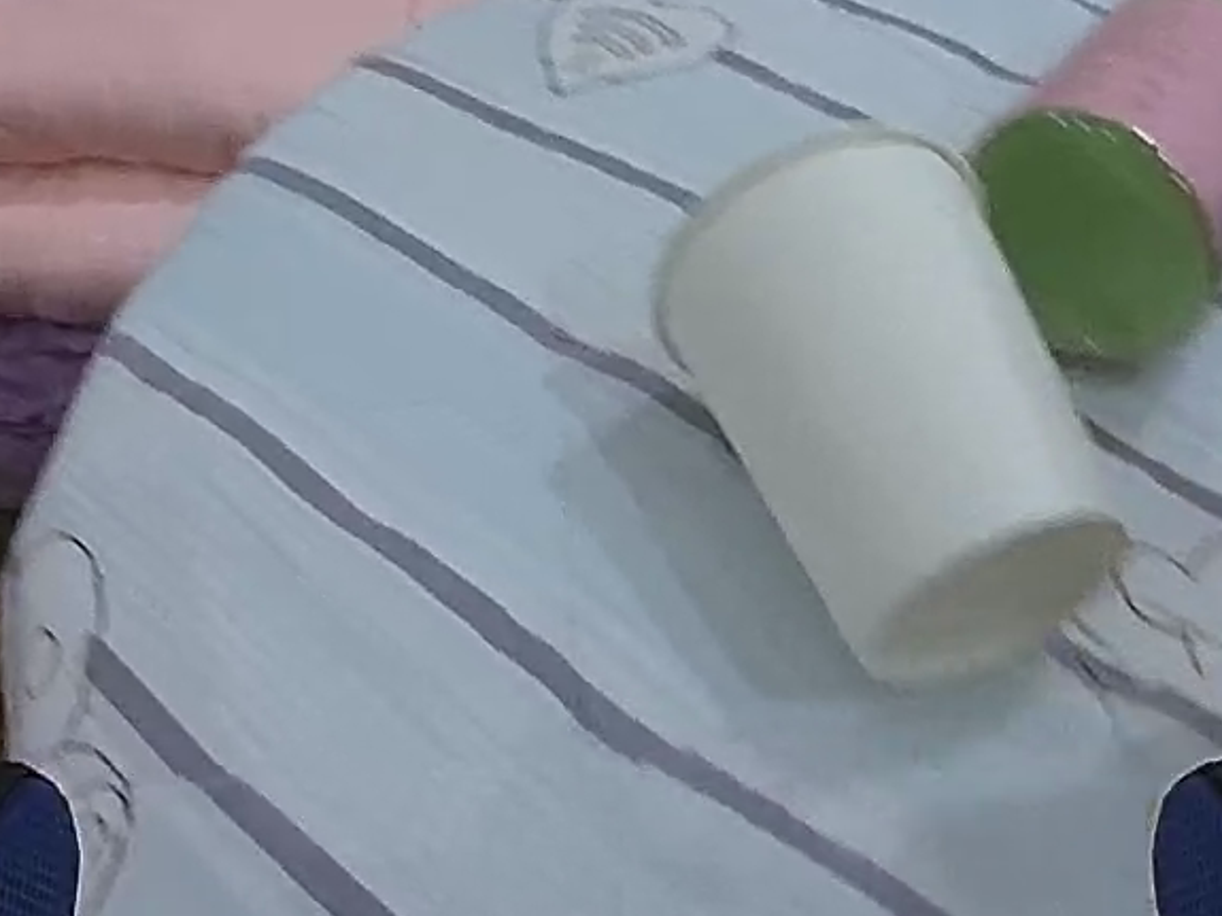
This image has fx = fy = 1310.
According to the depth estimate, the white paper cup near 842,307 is 0.225 m from the camera.
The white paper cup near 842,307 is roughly 0.057 m across.
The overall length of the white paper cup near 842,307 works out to 0.102 m.
